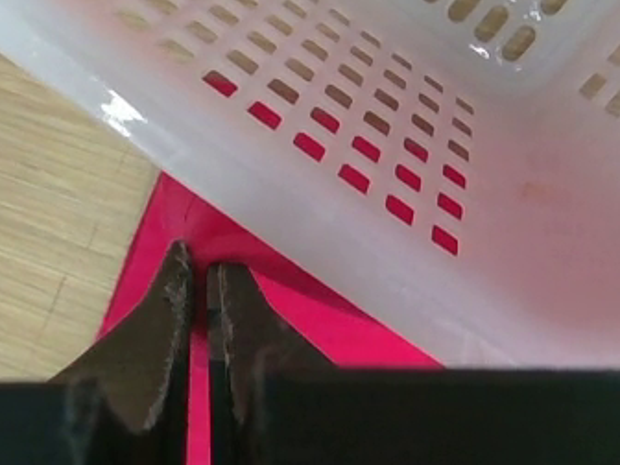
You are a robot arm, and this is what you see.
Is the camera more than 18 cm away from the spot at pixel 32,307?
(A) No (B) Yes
(B)
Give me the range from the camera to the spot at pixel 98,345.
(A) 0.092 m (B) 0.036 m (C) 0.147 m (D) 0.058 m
(A)
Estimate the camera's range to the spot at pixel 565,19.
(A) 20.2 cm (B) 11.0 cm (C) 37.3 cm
(A)
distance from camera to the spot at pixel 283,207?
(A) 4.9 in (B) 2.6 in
(A)
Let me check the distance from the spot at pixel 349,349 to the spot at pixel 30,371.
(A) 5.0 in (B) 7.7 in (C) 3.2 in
(A)
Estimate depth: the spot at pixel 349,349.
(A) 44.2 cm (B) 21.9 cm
(B)
